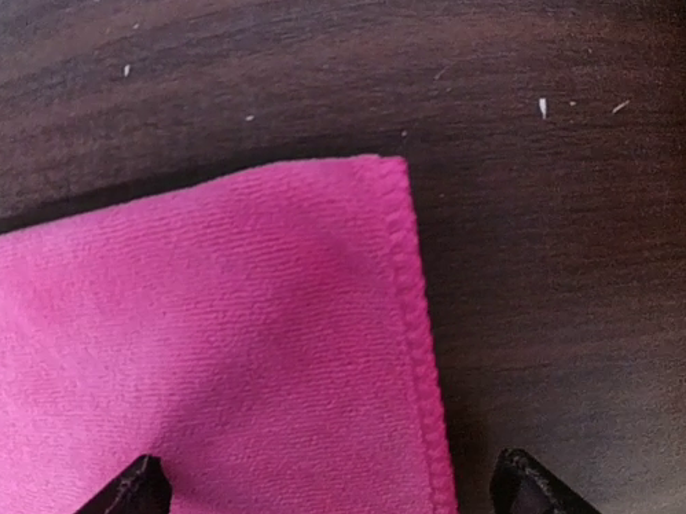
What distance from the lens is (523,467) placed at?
0.083 metres

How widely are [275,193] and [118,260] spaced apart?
3.8 cm

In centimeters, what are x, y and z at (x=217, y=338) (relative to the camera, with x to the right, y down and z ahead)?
(-2.6, 1.7, 9.4)

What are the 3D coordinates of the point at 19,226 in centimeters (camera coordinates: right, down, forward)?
(-8.8, -0.7, 10.6)

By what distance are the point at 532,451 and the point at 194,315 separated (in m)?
0.087

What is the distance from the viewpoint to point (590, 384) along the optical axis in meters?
0.103

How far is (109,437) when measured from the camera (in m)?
0.095

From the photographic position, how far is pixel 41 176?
0.106 m

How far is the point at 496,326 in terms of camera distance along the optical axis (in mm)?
103

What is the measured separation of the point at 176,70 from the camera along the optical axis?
10.5 centimetres

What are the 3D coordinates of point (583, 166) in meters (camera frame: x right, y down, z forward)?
(0.059, -0.021, 0.103)

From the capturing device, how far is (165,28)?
10.6 centimetres

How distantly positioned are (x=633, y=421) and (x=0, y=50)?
212 mm

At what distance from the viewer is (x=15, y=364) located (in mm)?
97

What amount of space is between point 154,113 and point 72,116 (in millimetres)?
26

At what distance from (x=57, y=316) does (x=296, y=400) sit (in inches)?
2.36

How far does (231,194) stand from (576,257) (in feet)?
0.264

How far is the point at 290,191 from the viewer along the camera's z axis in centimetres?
9.1
